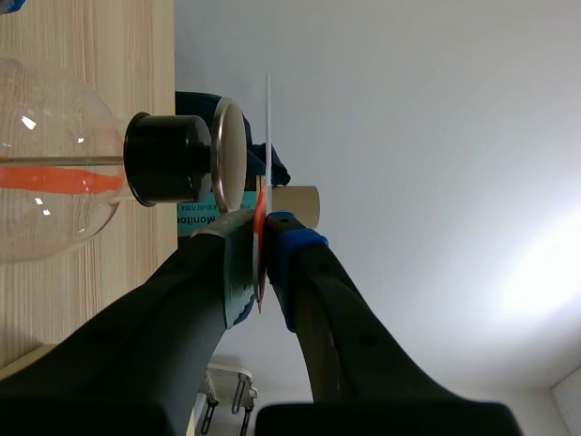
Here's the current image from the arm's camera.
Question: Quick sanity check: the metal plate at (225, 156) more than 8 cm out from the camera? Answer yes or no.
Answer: Yes.

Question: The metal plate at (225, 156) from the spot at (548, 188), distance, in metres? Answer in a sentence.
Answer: The estimated distance from the spot at (548, 188) to the metal plate at (225, 156) is 1.299 m.

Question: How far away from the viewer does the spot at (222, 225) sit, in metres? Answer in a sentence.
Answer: The range from the camera to the spot at (222, 225) is 0.112 m.

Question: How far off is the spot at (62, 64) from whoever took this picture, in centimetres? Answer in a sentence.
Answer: Relative to the camera, the spot at (62, 64) sits at a depth of 27.6 cm.

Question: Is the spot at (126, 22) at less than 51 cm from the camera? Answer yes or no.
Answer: Yes.

